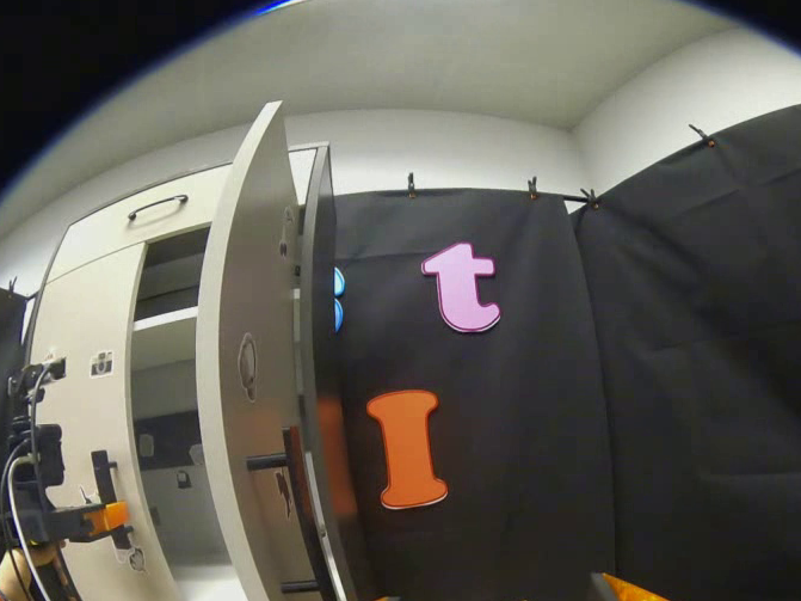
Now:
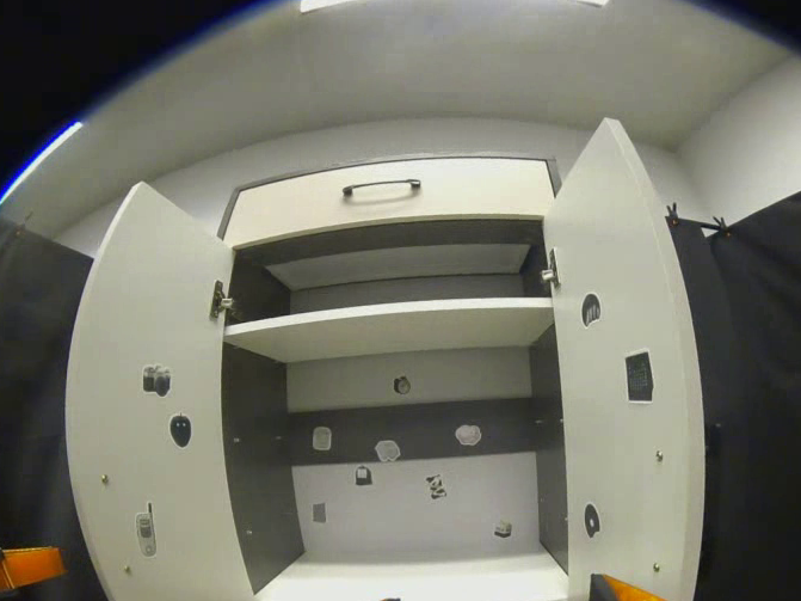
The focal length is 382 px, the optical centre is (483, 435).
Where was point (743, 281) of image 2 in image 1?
[605, 253]
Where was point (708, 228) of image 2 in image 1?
[573, 201]
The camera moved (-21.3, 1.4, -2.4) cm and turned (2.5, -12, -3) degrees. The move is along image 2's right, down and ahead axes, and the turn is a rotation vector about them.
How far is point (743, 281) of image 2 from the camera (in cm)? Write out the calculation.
Same point in image 1: (605, 253)
Lens distortion: too large to triangulate
Estimated depth ≈ 79.7 cm
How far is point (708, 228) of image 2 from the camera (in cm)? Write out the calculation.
Same point in image 1: (573, 201)
Lens distortion: too large to triangulate
Estimated depth ≈ 82.9 cm
